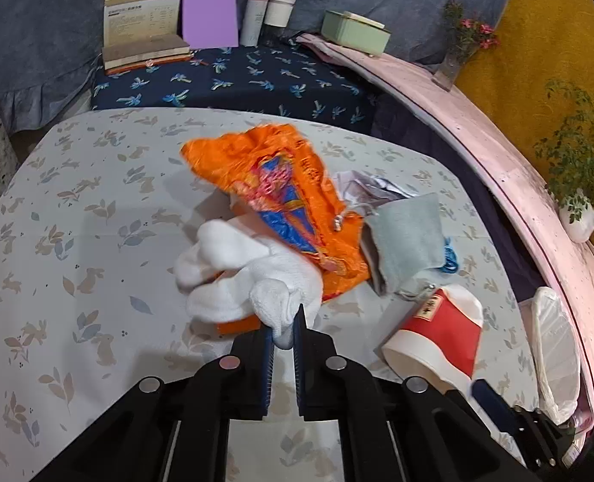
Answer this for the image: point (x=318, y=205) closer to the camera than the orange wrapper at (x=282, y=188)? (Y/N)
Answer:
N
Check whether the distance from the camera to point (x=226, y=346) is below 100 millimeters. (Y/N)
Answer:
N
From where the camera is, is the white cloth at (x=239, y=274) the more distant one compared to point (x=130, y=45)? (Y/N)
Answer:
N
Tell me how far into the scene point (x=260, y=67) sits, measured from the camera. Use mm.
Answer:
Roughly 531 millimeters from the viewpoint.
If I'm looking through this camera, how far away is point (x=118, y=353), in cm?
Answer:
About 13.2 centimeters.
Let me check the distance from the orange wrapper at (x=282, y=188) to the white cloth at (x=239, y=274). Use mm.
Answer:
Straight line: 53 millimeters.
